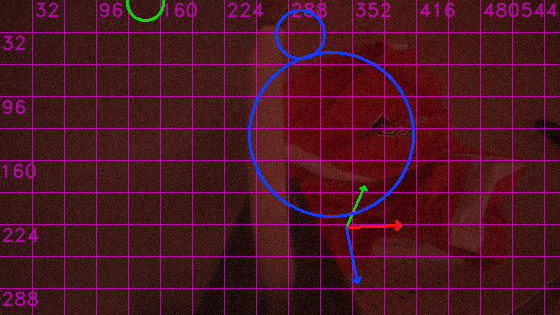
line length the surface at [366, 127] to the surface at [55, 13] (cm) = 34.4
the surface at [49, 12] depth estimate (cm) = 21.0
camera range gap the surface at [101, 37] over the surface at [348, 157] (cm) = 3.3
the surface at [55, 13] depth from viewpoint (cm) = 20.8
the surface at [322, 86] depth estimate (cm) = 20.2
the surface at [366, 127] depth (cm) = 20.0
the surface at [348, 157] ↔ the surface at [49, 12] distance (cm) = 34.7
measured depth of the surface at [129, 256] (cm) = 21.8
